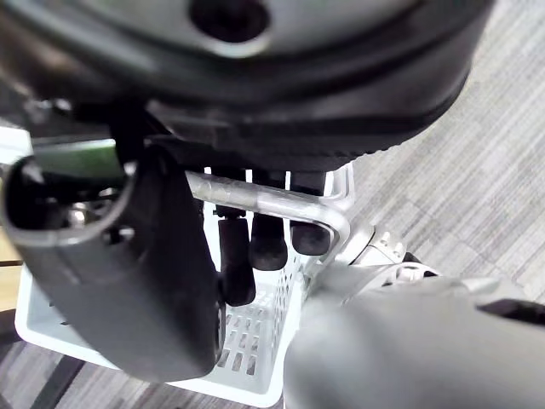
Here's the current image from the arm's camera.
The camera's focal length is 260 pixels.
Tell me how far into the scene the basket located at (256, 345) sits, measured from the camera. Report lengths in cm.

34.1cm.

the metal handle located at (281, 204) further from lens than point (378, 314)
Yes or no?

No.

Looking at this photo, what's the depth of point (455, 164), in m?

0.664m.

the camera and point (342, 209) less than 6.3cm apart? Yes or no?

No.

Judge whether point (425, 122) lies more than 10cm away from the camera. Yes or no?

No.

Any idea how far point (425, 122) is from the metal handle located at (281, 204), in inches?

1.9in.

